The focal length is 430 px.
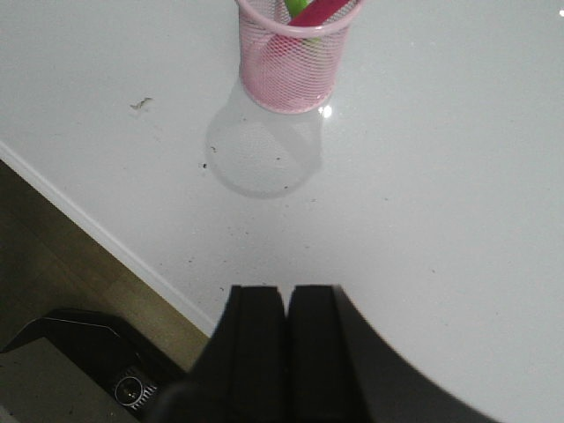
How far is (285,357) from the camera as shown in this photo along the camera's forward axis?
0.089 metres

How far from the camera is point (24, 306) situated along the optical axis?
1.040 metres

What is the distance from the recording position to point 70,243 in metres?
1.096

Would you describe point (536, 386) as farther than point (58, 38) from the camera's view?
No

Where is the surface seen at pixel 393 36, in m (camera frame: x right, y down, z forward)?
(0.102, -0.147, 0.391)

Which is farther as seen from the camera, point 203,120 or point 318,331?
point 203,120

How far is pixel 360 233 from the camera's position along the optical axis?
32.6 centimetres

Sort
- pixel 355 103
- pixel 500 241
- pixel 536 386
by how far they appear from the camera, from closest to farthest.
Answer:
pixel 536 386 → pixel 500 241 → pixel 355 103

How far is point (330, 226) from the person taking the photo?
32.7cm

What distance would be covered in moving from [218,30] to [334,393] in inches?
14.21

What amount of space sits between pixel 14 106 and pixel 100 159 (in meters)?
0.083

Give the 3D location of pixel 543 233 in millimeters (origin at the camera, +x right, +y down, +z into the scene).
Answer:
(202, 24, 334)

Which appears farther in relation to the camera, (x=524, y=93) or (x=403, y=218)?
(x=524, y=93)

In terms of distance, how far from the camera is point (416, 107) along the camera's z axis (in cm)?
36.7

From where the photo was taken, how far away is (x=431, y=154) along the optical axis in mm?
353

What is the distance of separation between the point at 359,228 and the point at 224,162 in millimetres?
116

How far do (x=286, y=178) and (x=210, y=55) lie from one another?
0.427 feet

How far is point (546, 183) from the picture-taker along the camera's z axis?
34.9cm

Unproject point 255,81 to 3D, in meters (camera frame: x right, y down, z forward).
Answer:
(-0.019, -0.093, 0.336)

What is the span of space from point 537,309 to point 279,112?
24.2 centimetres

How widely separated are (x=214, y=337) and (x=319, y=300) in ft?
0.093

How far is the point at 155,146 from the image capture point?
34.0cm

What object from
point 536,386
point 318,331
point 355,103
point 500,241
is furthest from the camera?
point 355,103
